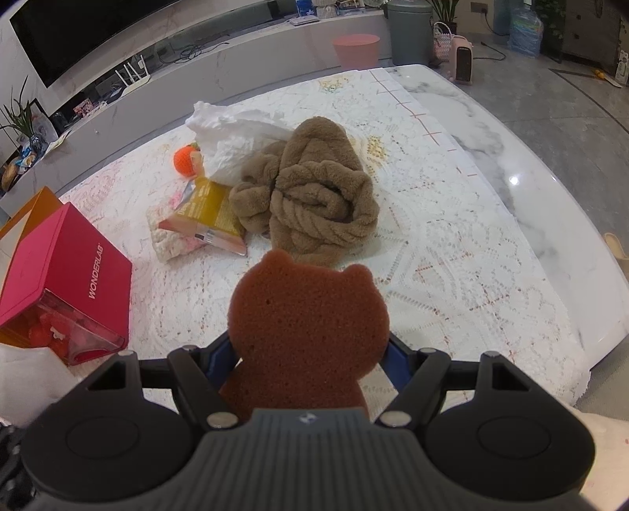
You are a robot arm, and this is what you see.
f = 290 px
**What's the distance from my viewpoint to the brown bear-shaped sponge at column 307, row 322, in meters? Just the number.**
0.103

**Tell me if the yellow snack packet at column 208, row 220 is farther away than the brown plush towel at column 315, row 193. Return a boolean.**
True

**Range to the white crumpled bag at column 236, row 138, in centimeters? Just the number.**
24.9

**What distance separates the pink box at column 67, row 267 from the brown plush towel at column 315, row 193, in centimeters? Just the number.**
22.3

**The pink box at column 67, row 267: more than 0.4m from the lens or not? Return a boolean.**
False

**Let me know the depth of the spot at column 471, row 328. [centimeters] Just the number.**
19.6

